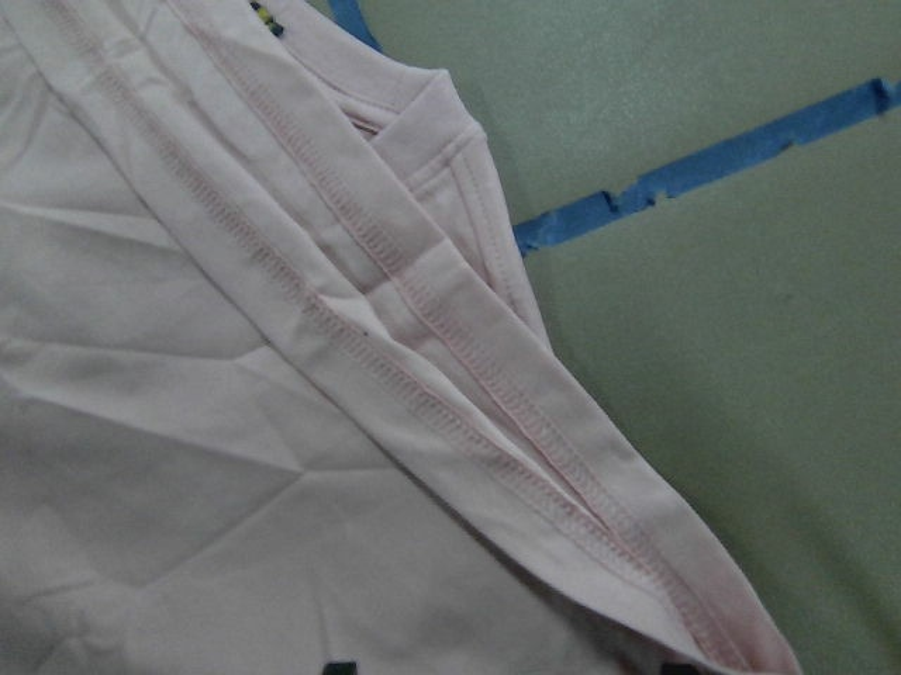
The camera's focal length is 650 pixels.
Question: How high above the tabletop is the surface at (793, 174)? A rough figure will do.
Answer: It's 0.00 m up.

